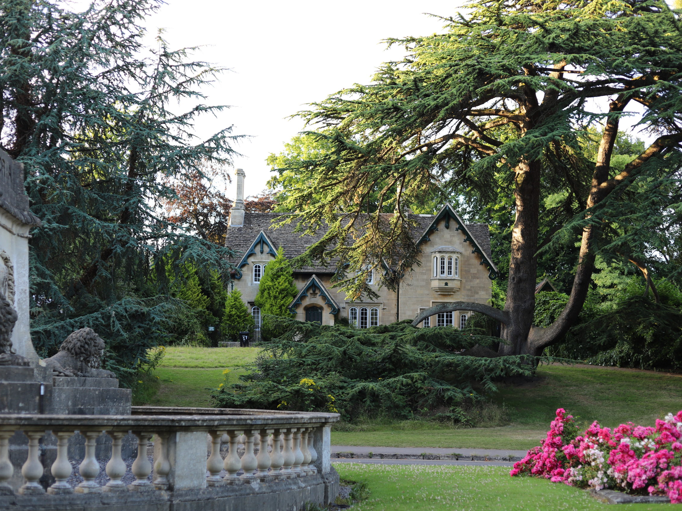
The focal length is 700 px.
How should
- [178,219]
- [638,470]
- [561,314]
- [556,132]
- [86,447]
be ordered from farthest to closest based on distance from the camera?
[178,219], [561,314], [556,132], [638,470], [86,447]

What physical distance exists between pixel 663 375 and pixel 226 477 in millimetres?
27584

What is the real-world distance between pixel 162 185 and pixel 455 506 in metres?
17.8

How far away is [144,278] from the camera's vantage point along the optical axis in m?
24.9

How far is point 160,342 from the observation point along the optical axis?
2337cm

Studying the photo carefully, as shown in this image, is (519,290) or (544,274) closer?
(519,290)

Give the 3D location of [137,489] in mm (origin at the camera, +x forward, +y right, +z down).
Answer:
(5947, -1715, 1977)

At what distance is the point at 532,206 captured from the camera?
26.8 m

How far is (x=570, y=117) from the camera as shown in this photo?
21649mm

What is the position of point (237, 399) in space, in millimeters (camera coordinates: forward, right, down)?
(20539, -3024, 4190)

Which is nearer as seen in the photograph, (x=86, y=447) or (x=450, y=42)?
(x=86, y=447)

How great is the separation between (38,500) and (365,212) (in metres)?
21.9

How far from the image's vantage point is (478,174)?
2236cm

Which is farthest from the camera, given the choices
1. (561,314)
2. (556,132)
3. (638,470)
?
(561,314)

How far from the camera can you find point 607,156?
2561 cm

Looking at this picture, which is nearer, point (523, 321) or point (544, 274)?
point (523, 321)

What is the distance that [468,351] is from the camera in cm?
2623

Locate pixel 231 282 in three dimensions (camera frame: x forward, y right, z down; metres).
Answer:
(24.98, -3.89, 0.96)

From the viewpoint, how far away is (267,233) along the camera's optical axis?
46.8m

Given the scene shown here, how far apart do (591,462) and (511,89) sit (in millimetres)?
15963

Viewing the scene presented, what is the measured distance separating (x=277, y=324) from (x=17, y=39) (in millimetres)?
14574

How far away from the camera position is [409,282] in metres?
44.9

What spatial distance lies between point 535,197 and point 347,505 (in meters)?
20.2
